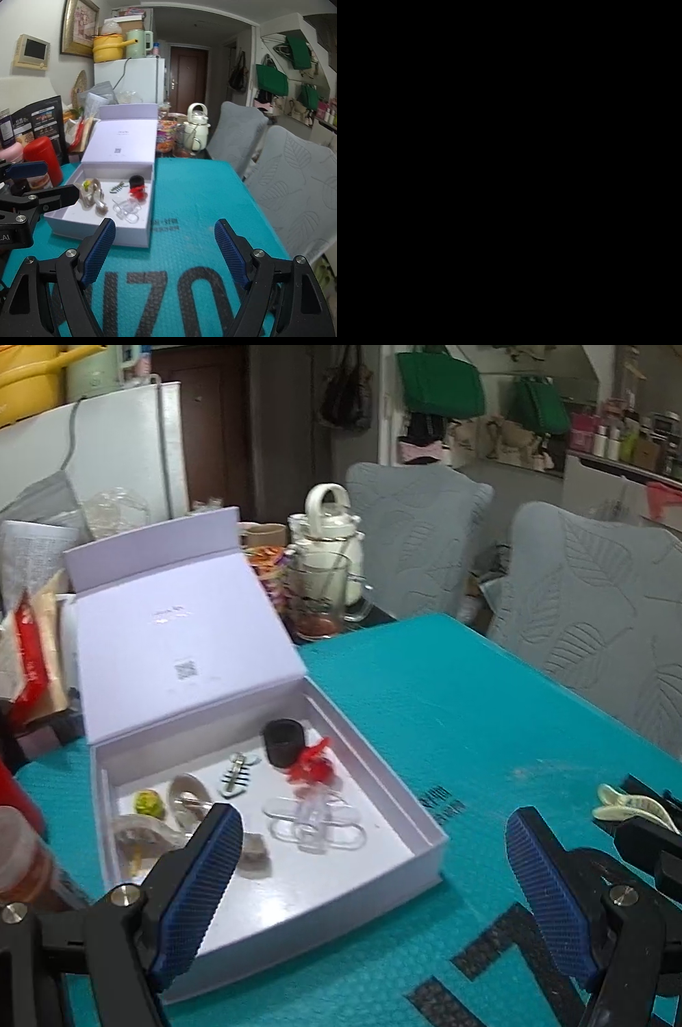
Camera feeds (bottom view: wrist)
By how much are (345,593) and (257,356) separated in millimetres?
3650

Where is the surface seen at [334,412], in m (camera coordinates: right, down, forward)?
(-0.062, -1.460, 1.903)

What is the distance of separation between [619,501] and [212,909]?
1740mm

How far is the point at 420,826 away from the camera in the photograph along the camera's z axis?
0.279 m

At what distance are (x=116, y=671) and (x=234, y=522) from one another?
0.779ft

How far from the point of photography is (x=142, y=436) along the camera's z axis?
31.23 inches

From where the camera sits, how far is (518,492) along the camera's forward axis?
1960mm

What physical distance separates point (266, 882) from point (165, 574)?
368 millimetres

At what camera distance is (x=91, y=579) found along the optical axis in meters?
0.431

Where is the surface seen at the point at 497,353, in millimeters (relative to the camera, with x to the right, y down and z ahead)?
(842, -1902, 1704)

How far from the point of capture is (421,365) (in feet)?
4.769

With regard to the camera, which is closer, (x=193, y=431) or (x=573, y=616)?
(x=573, y=616)

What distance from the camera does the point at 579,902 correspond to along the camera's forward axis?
67 millimetres

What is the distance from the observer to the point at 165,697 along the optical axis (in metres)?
0.366

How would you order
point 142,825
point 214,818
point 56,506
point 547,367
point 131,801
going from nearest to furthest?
point 214,818 → point 142,825 → point 131,801 → point 56,506 → point 547,367

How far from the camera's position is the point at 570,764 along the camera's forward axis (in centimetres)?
36.8

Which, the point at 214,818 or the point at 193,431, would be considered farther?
the point at 193,431

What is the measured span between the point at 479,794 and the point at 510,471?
2.244 m

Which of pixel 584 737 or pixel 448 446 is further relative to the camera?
pixel 448 446

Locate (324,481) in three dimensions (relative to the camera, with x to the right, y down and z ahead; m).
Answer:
(-0.143, -1.524, 2.864)

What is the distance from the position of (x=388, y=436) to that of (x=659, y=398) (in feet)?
4.361

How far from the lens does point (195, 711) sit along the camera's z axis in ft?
1.201

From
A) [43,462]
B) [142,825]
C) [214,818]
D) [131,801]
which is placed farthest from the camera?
[43,462]
